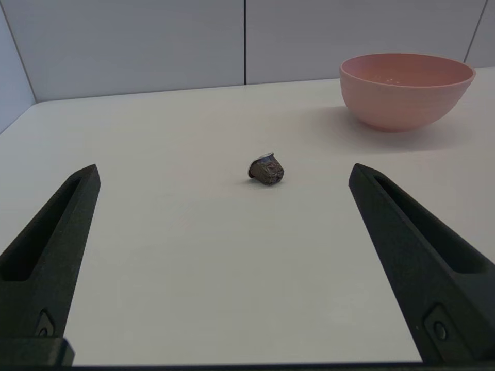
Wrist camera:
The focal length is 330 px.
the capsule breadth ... 30 millimetres
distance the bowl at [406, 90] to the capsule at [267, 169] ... 179 millimetres
